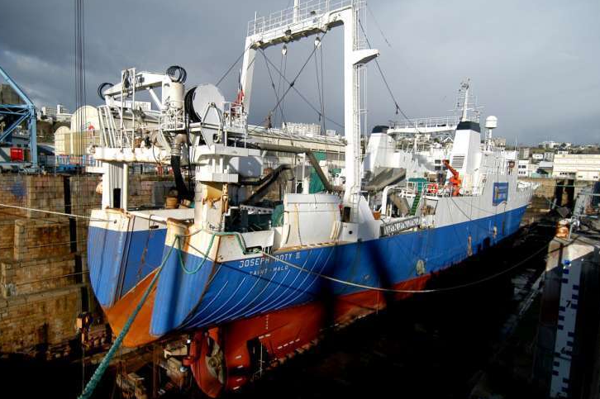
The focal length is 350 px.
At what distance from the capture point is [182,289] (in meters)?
7.41

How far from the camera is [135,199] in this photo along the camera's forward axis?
14.8m

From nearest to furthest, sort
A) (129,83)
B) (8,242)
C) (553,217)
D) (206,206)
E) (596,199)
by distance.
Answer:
(206,206) < (129,83) < (8,242) < (596,199) < (553,217)

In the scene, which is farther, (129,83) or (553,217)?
(553,217)

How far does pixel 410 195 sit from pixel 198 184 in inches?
356

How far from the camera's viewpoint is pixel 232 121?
28.5 feet

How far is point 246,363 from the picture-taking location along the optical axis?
28.6 ft

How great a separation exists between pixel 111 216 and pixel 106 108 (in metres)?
3.01

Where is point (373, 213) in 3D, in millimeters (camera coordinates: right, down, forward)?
(2311, 447, 11255)

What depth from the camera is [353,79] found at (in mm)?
10661

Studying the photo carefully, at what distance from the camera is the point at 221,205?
7.86 metres

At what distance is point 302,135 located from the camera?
2322cm

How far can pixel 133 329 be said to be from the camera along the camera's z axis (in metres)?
8.65

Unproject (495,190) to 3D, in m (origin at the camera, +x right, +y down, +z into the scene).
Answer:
(10.27, -0.47, 18.82)

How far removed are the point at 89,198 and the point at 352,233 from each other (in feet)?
34.0

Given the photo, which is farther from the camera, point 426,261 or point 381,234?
point 426,261

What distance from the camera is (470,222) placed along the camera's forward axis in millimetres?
16231

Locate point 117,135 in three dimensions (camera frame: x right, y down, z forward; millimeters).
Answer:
(-5208, -1839, 10051)

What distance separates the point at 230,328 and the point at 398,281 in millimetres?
6370

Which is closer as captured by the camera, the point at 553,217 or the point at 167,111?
the point at 167,111

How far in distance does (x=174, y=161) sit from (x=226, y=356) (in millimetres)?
4730

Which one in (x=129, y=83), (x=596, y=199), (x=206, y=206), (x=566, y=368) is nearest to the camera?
(x=566, y=368)

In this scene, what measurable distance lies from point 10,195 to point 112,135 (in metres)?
5.65
